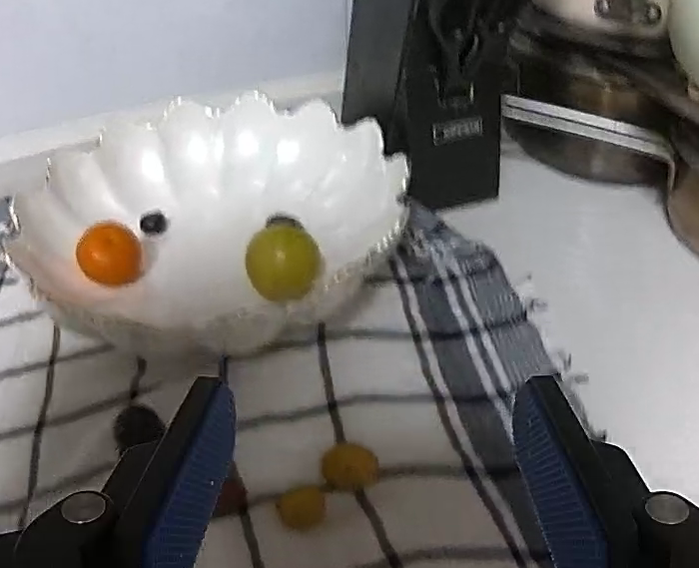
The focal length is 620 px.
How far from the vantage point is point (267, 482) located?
0.302 meters

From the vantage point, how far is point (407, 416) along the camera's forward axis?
334 mm

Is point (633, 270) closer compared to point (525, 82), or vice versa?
point (633, 270)

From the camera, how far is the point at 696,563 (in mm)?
64

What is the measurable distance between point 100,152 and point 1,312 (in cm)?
15.4

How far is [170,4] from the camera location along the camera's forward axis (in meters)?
0.486

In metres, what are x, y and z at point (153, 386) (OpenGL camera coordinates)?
(-0.117, -0.063, -0.353)

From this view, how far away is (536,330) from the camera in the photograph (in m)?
0.374

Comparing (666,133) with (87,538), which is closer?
(87,538)

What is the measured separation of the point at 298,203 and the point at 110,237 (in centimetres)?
15.2

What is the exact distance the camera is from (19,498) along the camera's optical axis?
288 mm

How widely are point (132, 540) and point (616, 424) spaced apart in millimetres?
305

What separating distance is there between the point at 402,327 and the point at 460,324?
0.121ft

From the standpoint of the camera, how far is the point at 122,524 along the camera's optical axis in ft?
0.255

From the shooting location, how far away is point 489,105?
17.65 inches

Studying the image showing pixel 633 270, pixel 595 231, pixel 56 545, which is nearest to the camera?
pixel 56 545

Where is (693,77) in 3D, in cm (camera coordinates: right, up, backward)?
(23.7, 13.8, -35.9)

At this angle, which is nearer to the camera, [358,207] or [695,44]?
[695,44]

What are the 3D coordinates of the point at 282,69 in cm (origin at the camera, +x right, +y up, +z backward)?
(-6.6, 20.5, -56.5)

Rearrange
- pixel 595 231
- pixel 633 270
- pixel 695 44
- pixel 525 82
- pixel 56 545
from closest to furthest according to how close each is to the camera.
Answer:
1. pixel 56 545
2. pixel 695 44
3. pixel 633 270
4. pixel 595 231
5. pixel 525 82

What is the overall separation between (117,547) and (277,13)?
21.06 inches

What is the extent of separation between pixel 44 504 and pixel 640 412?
33.3 centimetres

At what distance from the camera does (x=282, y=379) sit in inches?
14.03
